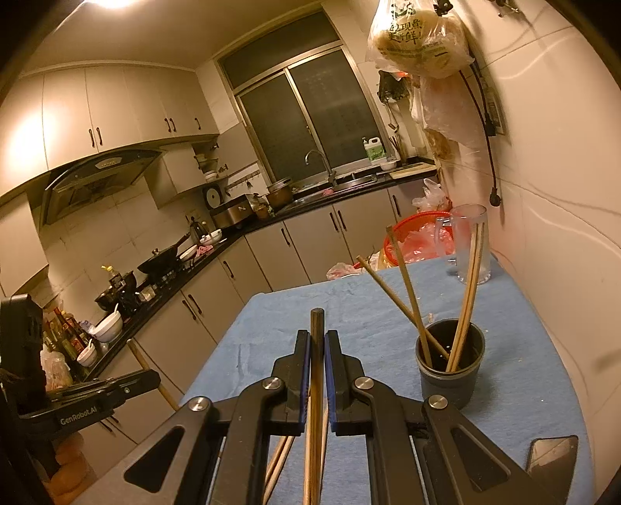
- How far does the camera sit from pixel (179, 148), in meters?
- That's 1.501 m.
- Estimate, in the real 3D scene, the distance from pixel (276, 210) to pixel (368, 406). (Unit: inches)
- About 77.9 in apart.
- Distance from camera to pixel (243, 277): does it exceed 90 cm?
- yes
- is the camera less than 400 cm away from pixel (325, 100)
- yes
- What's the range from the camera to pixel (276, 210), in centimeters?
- 193.5 cm from the camera.
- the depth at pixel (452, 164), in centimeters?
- Roughly 86.9 cm from the viewpoint.
